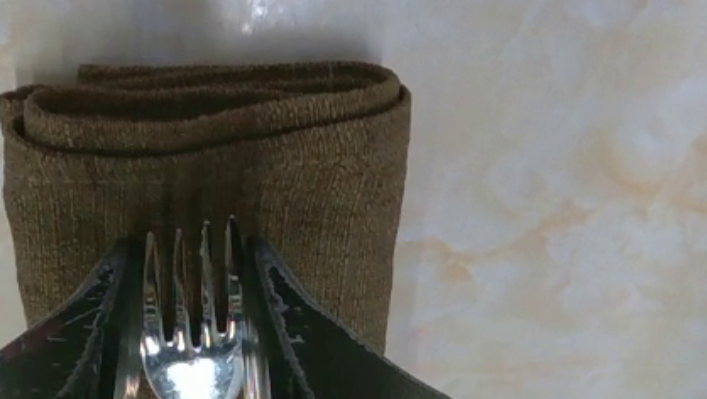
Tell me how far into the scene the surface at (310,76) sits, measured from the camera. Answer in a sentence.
The estimated depth of the surface at (310,76) from the camera is 156 millimetres.
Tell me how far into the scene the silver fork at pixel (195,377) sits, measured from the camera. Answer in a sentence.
The estimated depth of the silver fork at pixel (195,377) from the camera is 150 millimetres.
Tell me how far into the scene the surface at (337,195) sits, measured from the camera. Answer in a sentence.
The estimated depth of the surface at (337,195) from the camera is 159 millimetres.
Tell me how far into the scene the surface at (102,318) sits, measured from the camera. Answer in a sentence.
The estimated depth of the surface at (102,318) from the camera is 96 millimetres.
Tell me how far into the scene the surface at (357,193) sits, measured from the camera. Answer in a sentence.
The estimated depth of the surface at (357,193) from the camera is 161 millimetres.
